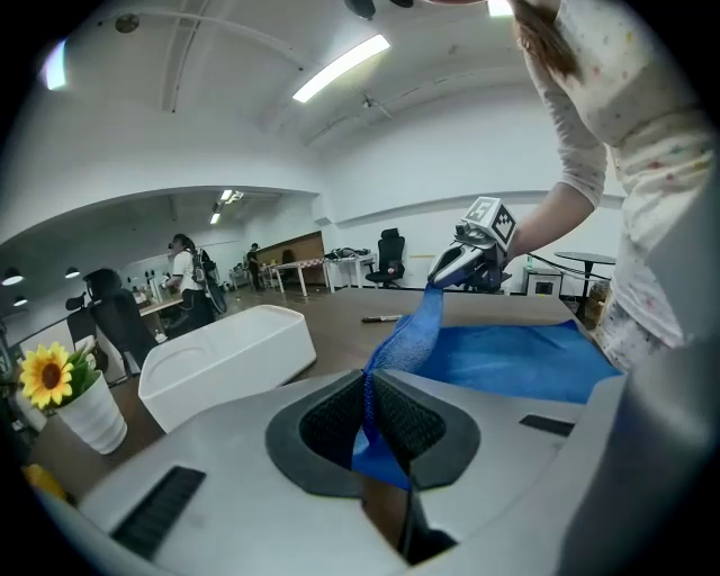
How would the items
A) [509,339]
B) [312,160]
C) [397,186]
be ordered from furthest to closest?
[312,160] → [397,186] → [509,339]

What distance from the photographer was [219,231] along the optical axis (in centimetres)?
445.6

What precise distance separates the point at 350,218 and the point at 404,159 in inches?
54.45

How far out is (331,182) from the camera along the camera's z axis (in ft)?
9.786

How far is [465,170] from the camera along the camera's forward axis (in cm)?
178.9

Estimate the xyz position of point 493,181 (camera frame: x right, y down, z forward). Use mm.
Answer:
(1641, -1358, 1640)

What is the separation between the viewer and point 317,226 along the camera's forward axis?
11.664 ft

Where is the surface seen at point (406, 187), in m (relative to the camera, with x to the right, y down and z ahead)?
(0.645, -1.527, 2.308)

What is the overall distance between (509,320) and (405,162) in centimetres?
273.0

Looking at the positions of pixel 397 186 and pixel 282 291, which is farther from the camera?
pixel 282 291

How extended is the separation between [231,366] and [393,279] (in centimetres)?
253.1

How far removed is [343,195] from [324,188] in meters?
0.508

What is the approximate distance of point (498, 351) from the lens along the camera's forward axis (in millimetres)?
217

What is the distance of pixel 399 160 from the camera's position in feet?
7.242

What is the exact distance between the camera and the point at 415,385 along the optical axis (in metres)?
0.082

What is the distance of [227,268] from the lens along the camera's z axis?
4.791m

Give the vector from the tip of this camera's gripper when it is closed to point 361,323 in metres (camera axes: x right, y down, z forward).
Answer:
(-0.013, 0.033, 0.304)

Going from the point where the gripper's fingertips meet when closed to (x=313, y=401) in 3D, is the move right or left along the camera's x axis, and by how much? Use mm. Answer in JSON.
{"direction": "left", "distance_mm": 31}

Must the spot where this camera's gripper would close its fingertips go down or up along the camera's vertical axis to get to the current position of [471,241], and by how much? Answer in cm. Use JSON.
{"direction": "up", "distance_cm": 14.1}

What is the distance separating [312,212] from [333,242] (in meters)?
0.797

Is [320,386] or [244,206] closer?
[320,386]

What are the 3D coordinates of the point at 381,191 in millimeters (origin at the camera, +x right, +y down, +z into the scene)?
(293, -1570, 2539)

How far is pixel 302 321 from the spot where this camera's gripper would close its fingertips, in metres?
0.191

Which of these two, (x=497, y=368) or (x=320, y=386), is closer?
(x=320, y=386)

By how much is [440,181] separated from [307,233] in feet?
9.713

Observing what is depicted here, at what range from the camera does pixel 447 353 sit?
0.241 meters

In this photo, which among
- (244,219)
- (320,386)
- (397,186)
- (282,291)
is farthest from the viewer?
(244,219)
